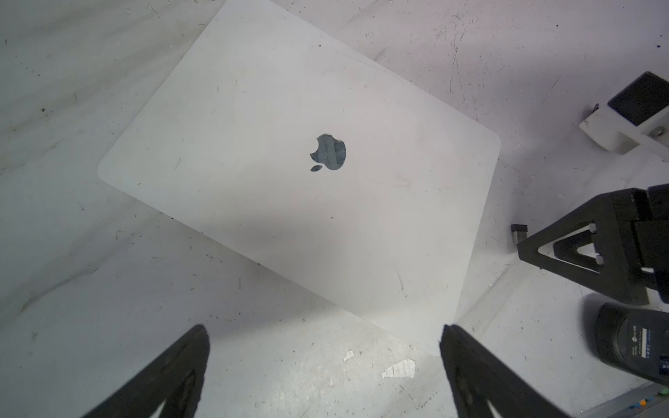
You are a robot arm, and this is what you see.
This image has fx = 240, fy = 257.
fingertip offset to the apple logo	Right: 0.00m; up: 0.03m; forward: 0.14m
